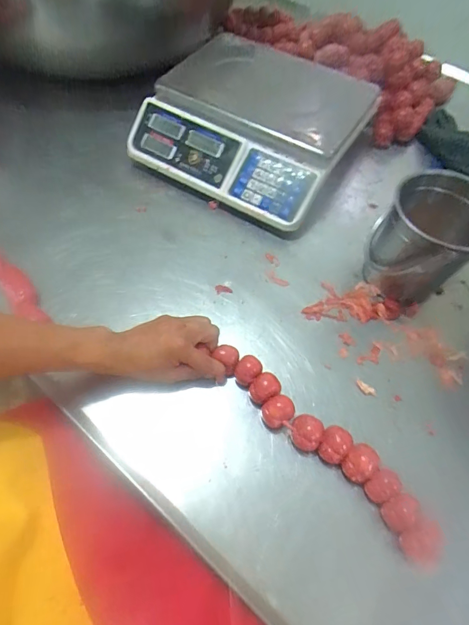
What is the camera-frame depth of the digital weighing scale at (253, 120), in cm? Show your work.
Edge pixels: (159, 79), (336, 166)
Physical span across the line of sight ≈ 33.9 cm
Apparent span = √((336 − 159)² + (166 − 79)²) = 197 px
Focal length ≈ 380 px
Depth = focal length × physical span ÷ apparent span = 380 × 33.9 ÷ 197 = 65.4 cm
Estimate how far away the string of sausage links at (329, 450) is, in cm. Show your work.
Edge pixels: (217, 346), (439, 552)
Physical span across the line of sight ≈ 35.2 cm
Apparent span = √((439 − 217)² + (552 − 346)²) = 303 px
Depth = focal length × physical span ÷ apparent span = 380 × 35.2 ÷ 303 = 44.1 cm
